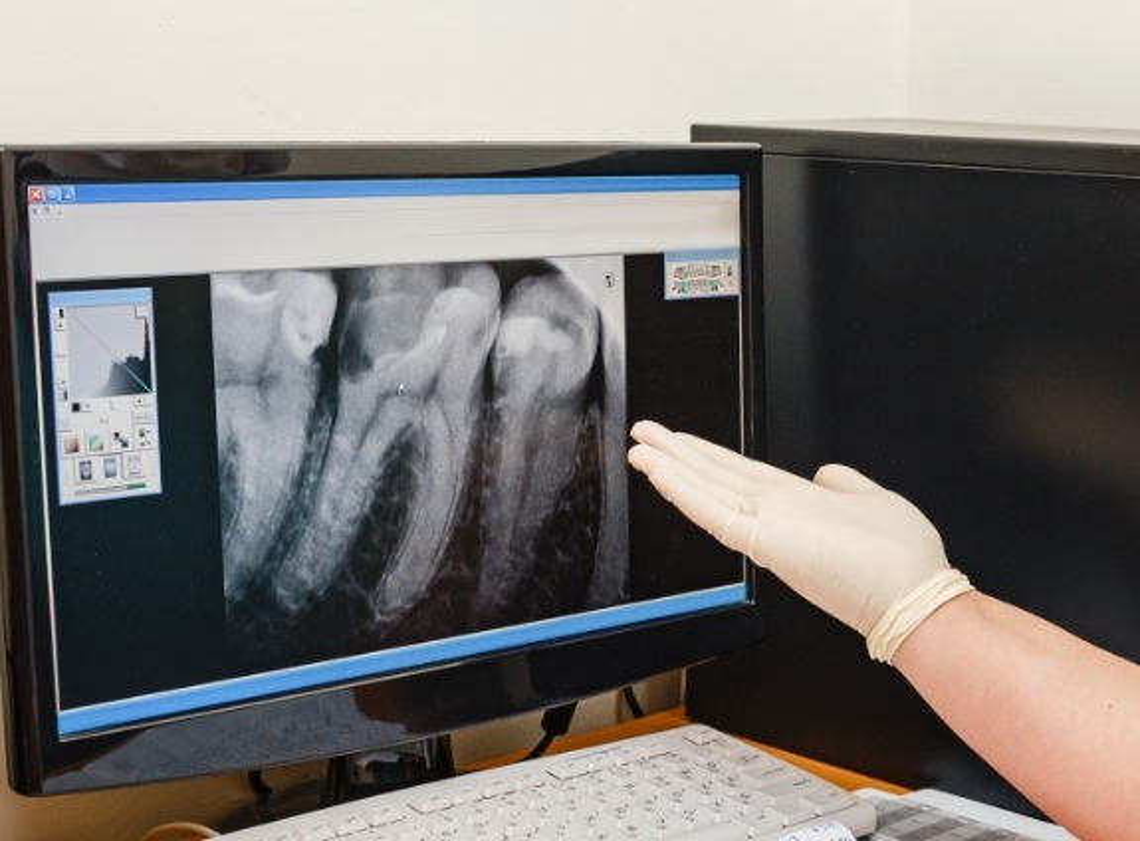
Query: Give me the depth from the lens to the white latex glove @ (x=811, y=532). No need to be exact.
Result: 127 cm or so.
